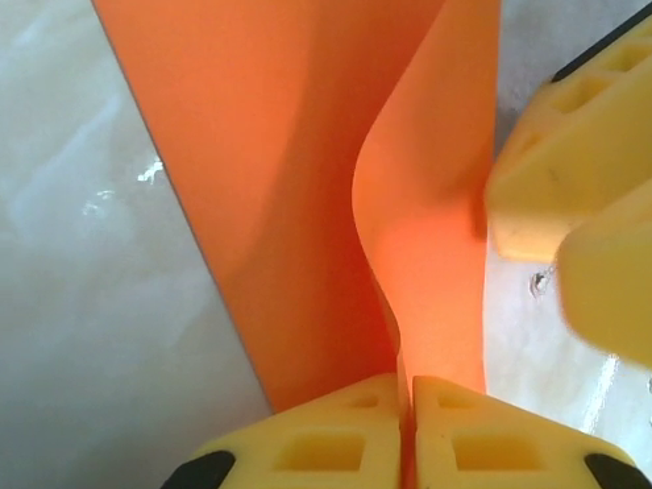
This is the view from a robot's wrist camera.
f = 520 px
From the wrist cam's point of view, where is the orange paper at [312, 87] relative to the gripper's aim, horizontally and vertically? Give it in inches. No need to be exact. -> Left by 1in and up by 2in
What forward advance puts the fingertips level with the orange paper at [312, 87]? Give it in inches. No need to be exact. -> 1in
